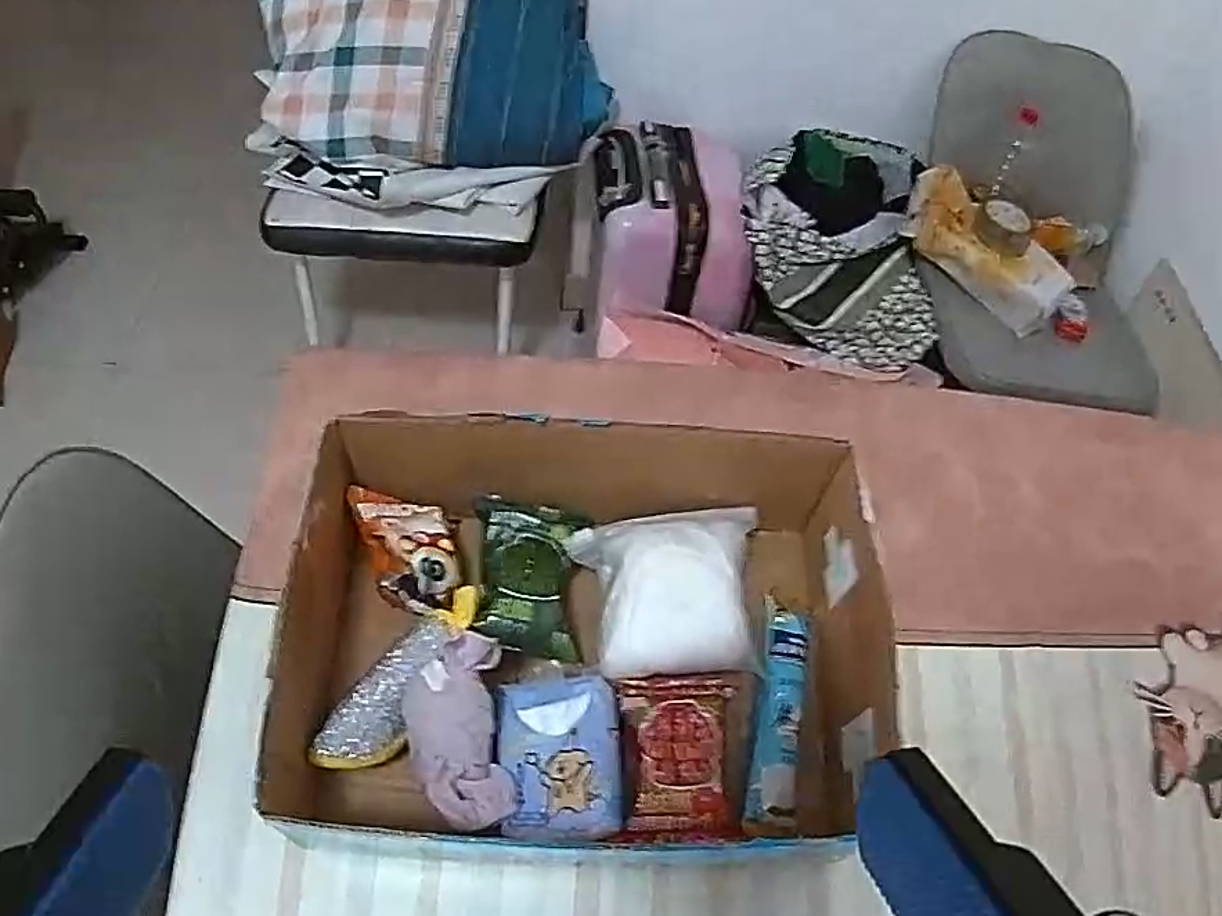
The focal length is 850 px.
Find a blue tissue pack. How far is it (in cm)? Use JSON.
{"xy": [565, 757], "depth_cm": 48.1}
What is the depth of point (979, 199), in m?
1.16
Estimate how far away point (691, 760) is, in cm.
47.6
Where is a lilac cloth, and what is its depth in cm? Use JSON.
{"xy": [457, 743], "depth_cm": 46.3}
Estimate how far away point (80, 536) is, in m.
0.53
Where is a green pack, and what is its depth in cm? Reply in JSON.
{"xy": [530, 577], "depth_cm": 53.5}
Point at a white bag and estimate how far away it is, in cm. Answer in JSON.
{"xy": [671, 591], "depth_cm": 51.6}
